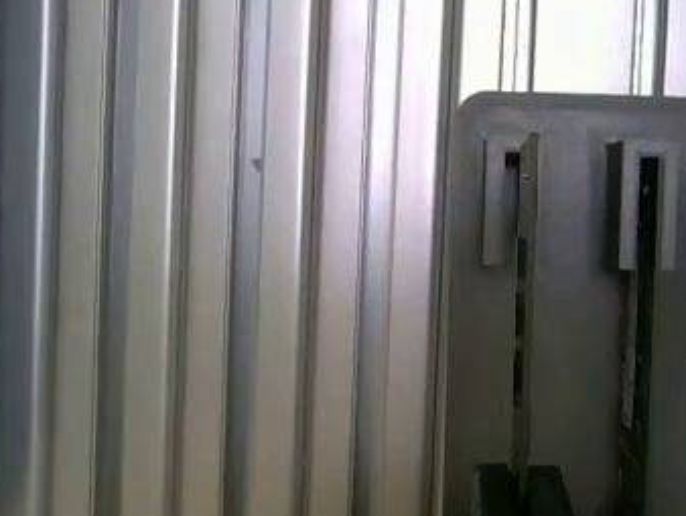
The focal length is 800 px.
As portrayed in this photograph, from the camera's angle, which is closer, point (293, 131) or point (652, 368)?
point (652, 368)

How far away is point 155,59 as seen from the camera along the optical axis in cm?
25.1

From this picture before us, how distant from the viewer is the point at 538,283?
0.230m

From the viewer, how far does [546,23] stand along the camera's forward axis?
0.234m

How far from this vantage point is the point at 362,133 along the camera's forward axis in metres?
0.244

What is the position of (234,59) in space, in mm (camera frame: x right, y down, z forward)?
(-32, -60, 249)

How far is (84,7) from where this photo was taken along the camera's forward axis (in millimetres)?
254

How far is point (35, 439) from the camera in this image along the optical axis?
0.262 meters

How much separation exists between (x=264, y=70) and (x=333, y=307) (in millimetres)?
76

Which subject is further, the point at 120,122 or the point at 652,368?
the point at 120,122

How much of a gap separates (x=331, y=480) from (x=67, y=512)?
0.083 meters

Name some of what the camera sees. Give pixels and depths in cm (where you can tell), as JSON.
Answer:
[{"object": "small slotted holder", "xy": [504, 200], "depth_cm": 21.7}, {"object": "ram", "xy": [520, 338]}]

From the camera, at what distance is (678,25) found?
0.747 ft

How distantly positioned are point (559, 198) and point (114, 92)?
0.139 metres

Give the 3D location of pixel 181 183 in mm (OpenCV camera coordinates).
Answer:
(-49, -23, 253)

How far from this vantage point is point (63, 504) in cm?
26.1

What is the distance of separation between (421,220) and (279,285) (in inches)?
1.88
